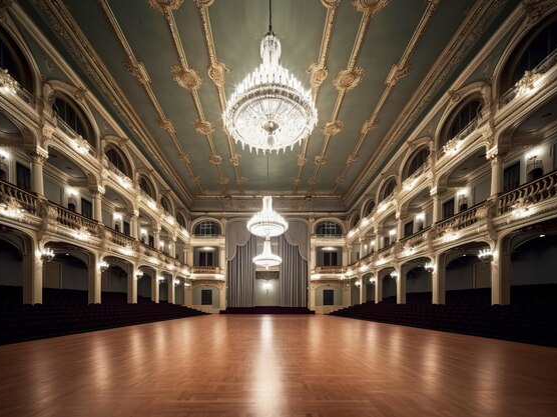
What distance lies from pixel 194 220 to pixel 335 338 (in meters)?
18.5

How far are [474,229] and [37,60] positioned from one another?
12877 millimetres

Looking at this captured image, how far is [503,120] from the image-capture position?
8.40 m

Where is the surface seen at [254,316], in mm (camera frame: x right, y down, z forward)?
(-1350, 6101, 17600)

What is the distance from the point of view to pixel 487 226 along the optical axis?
28.5ft

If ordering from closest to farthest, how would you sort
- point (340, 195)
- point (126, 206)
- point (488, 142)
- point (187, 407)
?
point (187, 407) → point (488, 142) → point (126, 206) → point (340, 195)

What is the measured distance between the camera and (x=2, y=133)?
28.0 feet

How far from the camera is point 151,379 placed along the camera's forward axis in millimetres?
3102

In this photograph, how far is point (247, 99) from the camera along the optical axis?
5814 millimetres

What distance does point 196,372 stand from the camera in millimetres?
3408

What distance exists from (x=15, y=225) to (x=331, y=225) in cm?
1997

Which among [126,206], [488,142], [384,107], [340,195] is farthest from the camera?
[340,195]

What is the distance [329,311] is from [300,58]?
18103 millimetres

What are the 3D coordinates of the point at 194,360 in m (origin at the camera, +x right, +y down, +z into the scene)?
(-1.10, 1.99, 4.05)

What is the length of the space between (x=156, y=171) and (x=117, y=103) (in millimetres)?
6024

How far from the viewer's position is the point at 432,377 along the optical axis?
3.30 metres

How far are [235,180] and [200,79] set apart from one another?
32.8 ft

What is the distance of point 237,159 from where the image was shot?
642 inches

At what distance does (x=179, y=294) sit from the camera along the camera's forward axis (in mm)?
22172

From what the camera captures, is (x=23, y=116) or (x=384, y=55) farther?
(x=384, y=55)

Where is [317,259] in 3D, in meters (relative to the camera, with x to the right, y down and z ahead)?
(2.91, 3.90, 24.02)

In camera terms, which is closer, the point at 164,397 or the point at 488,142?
the point at 164,397

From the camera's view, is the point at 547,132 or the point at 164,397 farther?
the point at 547,132
